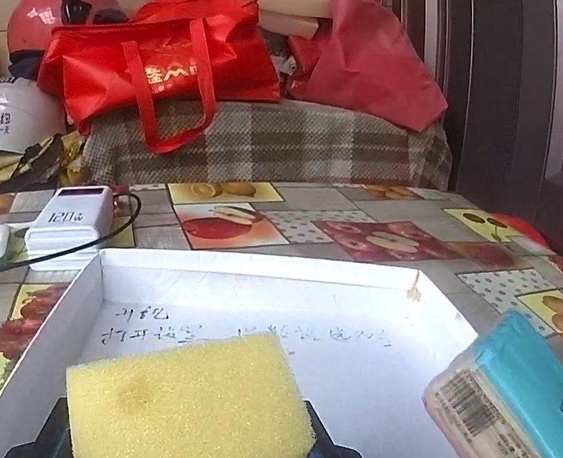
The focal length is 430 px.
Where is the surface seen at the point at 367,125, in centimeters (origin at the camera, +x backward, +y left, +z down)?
(-79.6, -17.1, -20.1)

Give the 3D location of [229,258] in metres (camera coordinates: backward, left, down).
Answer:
(-0.299, 0.037, 0.021)

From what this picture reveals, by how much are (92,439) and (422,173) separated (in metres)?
0.849

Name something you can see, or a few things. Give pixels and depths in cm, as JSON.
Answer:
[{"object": "yellow sponge", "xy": [188, 430], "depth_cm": 8.4}, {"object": "white shallow box", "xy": [78, 299], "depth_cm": 23.8}]

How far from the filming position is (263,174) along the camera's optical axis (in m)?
0.785

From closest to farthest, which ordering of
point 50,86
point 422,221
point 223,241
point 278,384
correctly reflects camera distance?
1. point 278,384
2. point 223,241
3. point 422,221
4. point 50,86

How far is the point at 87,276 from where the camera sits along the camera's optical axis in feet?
0.849

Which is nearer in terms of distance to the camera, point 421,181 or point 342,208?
point 342,208

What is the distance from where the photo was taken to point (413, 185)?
0.838 metres

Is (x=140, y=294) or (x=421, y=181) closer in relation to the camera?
(x=140, y=294)

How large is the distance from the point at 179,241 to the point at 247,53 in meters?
0.434

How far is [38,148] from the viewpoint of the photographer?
70.6cm

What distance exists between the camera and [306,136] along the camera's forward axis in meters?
0.787

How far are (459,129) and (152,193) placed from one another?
69.6 cm

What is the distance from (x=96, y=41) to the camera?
0.635m

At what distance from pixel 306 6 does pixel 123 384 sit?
868 millimetres

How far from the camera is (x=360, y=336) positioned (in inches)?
11.56

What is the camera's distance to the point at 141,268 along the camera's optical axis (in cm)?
29.0
